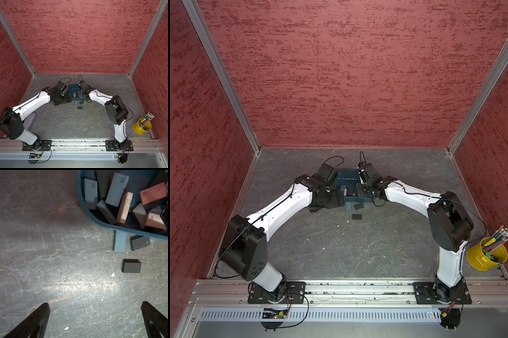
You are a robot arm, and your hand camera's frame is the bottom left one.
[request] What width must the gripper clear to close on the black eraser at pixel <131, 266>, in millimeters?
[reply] 25 millimeters
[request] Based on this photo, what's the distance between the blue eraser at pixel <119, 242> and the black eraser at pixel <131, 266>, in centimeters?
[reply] 6.1 centimeters
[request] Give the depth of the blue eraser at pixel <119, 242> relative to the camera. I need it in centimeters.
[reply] 20.1 centimeters
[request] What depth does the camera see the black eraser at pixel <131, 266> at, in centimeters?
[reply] 21.8 centimeters
